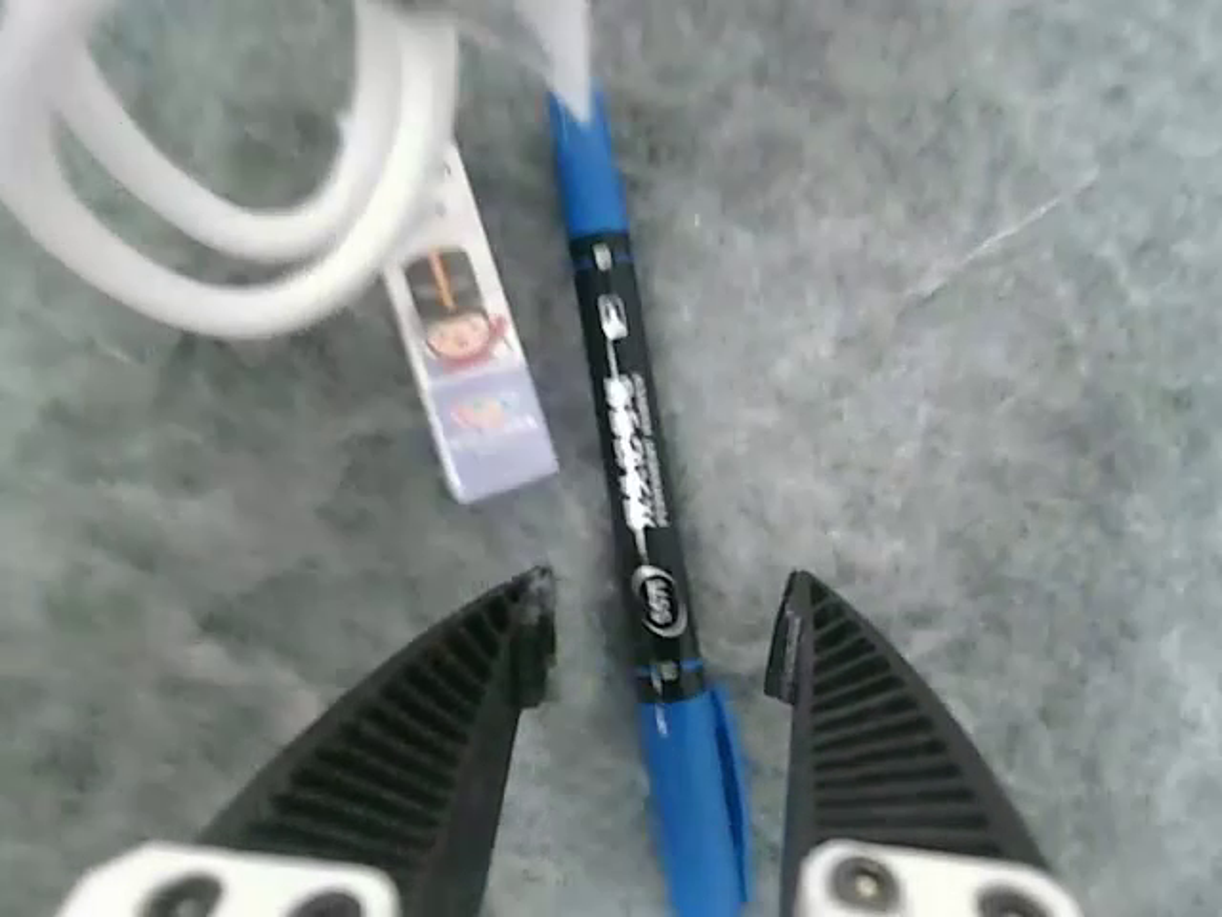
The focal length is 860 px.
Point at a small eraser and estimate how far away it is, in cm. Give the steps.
Pixel: (468, 373)
Opposite edges: (404, 341), (508, 309)
Size in pixels = sqrt((508 - 404)^2 + (341 - 309)^2) = 109 px
Real size ≈ 1.7 cm
Depth = focal length * real size / size in pixels = 860 * 1.7 / 109 = 13.4 cm
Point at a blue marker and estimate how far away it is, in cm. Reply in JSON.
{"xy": [631, 461], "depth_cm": 13.8}
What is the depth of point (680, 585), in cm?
13.8
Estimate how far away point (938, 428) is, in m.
0.152
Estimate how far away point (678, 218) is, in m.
0.151
